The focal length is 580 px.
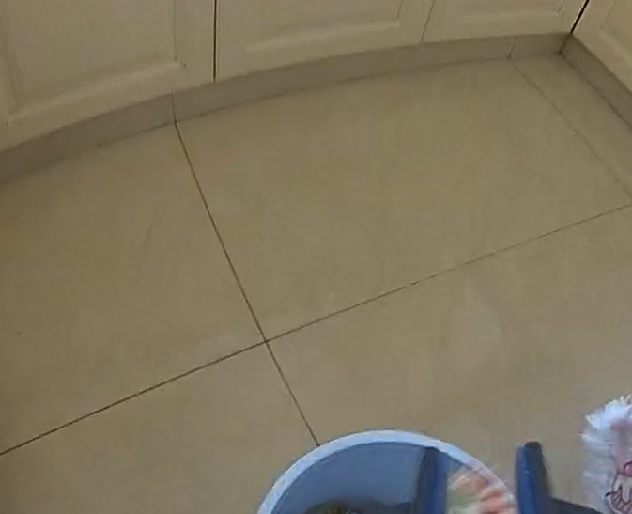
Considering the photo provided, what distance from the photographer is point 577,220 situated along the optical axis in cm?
101.1

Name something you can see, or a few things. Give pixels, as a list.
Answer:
- blurred red checked wrapper [476, 506]

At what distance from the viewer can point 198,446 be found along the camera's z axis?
2.413 ft

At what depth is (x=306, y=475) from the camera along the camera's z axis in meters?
0.48

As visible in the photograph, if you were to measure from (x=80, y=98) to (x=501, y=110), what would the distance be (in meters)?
0.84

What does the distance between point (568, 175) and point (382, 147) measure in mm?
382

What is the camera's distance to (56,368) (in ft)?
2.56

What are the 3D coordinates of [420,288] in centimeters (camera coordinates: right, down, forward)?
(16.4, 4.9, 89.8)

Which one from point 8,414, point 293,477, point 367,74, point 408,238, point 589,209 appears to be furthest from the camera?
point 367,74

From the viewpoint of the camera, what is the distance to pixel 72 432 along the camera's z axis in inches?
28.75

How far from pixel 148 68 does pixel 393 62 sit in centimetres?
50.7

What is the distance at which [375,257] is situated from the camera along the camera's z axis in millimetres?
922

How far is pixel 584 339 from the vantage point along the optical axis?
2.830 feet

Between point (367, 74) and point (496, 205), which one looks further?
point (367, 74)

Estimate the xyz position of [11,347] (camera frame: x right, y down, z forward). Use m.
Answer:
(-0.476, 0.118, 0.791)

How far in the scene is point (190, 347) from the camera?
81.6 centimetres

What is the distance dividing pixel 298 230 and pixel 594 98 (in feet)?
2.71

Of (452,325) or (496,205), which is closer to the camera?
(452,325)
